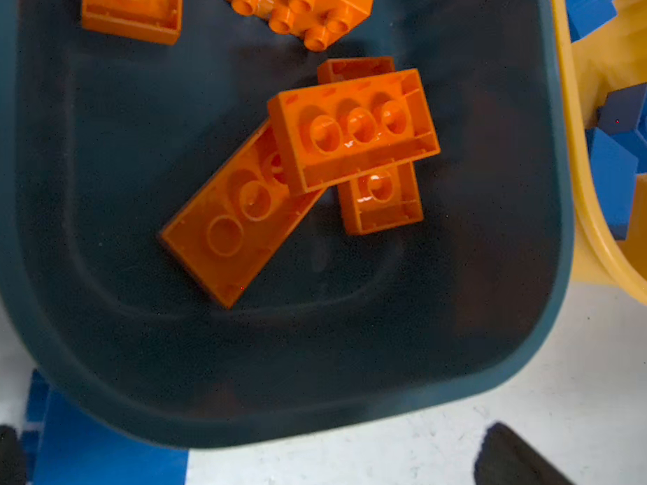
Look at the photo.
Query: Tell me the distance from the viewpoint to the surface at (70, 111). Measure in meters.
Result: 0.137 meters
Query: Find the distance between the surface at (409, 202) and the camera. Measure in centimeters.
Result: 19.8 centimeters
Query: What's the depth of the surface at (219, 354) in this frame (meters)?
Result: 0.143 meters
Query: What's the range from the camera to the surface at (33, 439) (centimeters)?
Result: 11.8 centimeters
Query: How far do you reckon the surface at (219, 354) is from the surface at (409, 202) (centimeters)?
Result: 9.8 centimeters
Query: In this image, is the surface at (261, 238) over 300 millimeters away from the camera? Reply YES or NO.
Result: NO
